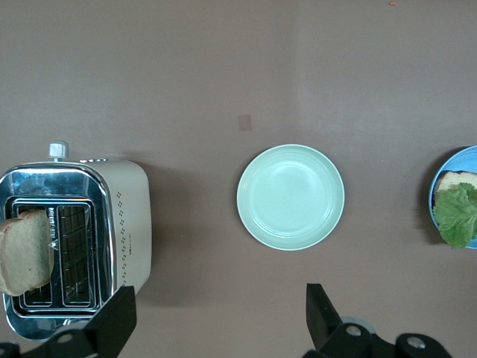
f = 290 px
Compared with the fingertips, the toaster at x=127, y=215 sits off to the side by 16.0 centimeters left.
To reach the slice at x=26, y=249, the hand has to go left.
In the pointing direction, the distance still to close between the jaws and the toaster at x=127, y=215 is 26.9 centimeters.
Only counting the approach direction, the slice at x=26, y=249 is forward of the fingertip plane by 20.1 centimeters.
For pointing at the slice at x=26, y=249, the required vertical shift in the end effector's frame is down.
